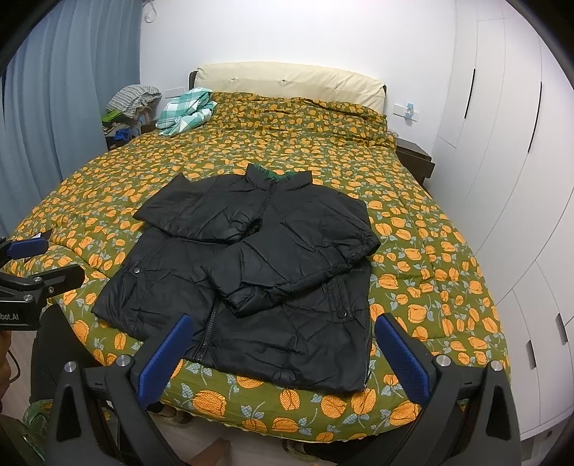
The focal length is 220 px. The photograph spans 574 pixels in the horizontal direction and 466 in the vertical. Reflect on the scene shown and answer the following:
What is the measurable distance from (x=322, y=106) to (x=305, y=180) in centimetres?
117.6

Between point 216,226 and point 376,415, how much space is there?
0.48 metres

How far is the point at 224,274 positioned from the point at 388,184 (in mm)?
765

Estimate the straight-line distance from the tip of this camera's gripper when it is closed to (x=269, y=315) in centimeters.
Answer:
22.0

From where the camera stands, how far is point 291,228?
1.514ft

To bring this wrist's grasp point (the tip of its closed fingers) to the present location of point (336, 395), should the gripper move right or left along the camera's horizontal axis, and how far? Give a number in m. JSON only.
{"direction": "right", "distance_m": 0.077}

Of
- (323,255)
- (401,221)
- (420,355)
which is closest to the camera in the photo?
(420,355)

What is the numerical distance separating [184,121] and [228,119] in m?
0.33

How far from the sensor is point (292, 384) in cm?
26.0

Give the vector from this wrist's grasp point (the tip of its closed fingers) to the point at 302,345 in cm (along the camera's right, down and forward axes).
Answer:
(2.8, 10.6, 16.8)

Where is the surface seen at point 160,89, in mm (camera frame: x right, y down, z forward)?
(-1358, -1751, 1706)

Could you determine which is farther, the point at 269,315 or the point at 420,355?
the point at 269,315

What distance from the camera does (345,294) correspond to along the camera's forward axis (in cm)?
37.0

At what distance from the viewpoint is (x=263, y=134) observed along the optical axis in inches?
48.69

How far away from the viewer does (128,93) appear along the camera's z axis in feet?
4.79

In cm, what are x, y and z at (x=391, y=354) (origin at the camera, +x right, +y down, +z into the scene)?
(5.3, 5.3, 9.0)

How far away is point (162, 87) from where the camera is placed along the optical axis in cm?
168.9

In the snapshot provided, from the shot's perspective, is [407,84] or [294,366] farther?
[407,84]

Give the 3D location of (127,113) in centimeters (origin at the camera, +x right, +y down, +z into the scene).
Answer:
(-158.7, -136.2, 151.5)

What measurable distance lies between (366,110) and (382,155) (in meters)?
0.60

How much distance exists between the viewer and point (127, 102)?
4.814 feet

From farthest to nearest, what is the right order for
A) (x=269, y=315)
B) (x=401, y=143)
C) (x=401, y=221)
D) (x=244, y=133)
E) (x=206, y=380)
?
(x=401, y=143) → (x=244, y=133) → (x=401, y=221) → (x=269, y=315) → (x=206, y=380)

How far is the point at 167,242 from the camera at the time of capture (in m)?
0.45

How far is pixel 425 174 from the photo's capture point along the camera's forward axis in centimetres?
146.1

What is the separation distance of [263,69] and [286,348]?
200.1cm

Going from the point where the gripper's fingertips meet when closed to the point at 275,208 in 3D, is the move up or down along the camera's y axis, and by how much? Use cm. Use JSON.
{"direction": "up", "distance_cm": 14.0}

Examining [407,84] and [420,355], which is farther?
[407,84]
